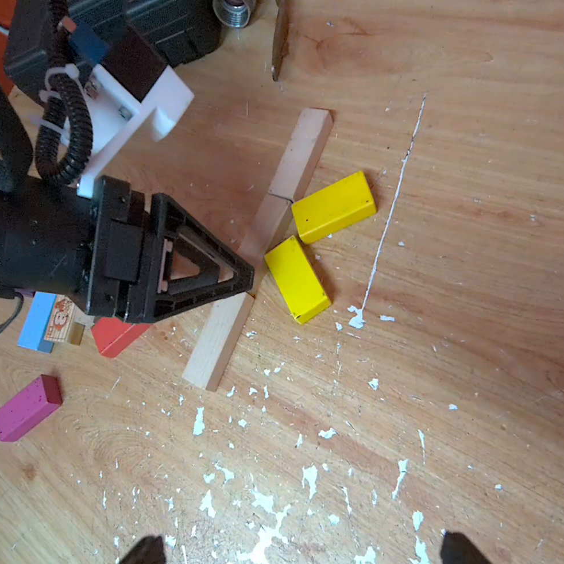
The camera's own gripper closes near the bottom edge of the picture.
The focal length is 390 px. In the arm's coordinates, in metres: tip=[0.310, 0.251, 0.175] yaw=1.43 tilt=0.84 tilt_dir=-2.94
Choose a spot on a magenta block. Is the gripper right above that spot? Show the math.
Magenta block: at (37, 400)
Where the gripper would land: (395, 505)
Gap right in the picture ≈ -0.302 m
Gap up in the picture ≈ 0.070 m
Picture right, in the arm's axes = (cos(yaw), sin(yaw)) = (cos(1.43), sin(1.43)) = (0.140, 0.990)
Picture up, in the arm's axes = (-sin(yaw), cos(yaw)) = (-0.990, 0.140)
Move = gap right × picture right + gap up × picture up = -0.302 × (0.140, 0.990) + 0.070 × (-0.990, 0.140) = (-0.112, -0.289) m
Target = tip + move = (0.310, 0.251) + (-0.112, -0.289) = (0.198, -0.038) m
Distance to move = √((-0.112)² + (-0.289)²) = 0.310 m
Lined up (within 0.02 m)? 0.310 ≥ 0.02, so no
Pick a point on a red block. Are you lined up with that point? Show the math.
Red block: at (114, 333)
Where the gripper would land: (395, 505)
Gap right in the picture ≈ -0.226 m
Gap up in the picture ≈ 0.120 m
Picture right, in the arm's axes = (cos(yaw), sin(yaw)) = (cos(1.43), sin(1.43)) = (0.140, 0.990)
Picture up, in the arm's axes = (-sin(yaw), cos(yaw)) = (-0.990, 0.140)
Move = gap right × picture right + gap up × picture up = -0.226 × (0.140, 0.990) + 0.120 × (-0.990, 0.140) = (-0.150, -0.207) m
Target = tip + move = (0.310, 0.251) + (-0.150, -0.207) = (0.160, 0.044) m
Distance to move = √((-0.150)² + (-0.207)²) = 0.256 m
Lined up (within 0.02 m)? 0.256 ≥ 0.02, so no
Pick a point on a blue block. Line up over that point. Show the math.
Blue block: at (41, 307)
Where the gripper would land: (395, 505)
Gap right in the picture ≈ -0.322 m
Gap up in the picture ≈ 0.154 m
Picture right, in the arm's axes = (cos(yaw), sin(yaw)) = (cos(1.43), sin(1.43)) = (0.140, 0.990)
Picture up, in the arm's axes = (-sin(yaw), cos(yaw)) = (-0.990, 0.140)
Move = gap right × picture right + gap up × picture up = -0.322 × (0.140, 0.990) + 0.154 × (-0.990, 0.140) = (-0.198, -0.297) m
Target = tip + move = (0.310, 0.251) + (-0.198, -0.297) = (0.112, -0.046) m
Distance to move = √((-0.198)² + (-0.297)²) = 0.357 m
Lined up before moving (within 0.02 m)? 0.357 ≥ 0.02, so no
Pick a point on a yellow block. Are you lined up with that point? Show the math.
Yellow block: at (340, 204)
Where the gripper would land: (395, 505)
Gap right in the picture ≈ -0.027 m
Gap up in the picture ≈ 0.194 m
Picture right, in the arm's axes = (cos(yaw), sin(yaw)) = (cos(1.43), sin(1.43)) = (0.140, 0.990)
Picture up, in the arm's axes = (-sin(yaw), cos(yaw)) = (-0.990, 0.140)
Move = gap right × picture right + gap up × picture up = -0.027 × (0.140, 0.990) + 0.194 × (-0.990, 0.140) = (-0.196, 0.000) m
Target = tip + move = (0.310, 0.251) + (-0.196, 0.000) = (0.114, 0.251) m
Distance to move = √((-0.196)² + 0.000²) = 0.196 m
Lined up (within 0.02 m)? 0.196 ≥ 0.02, so no
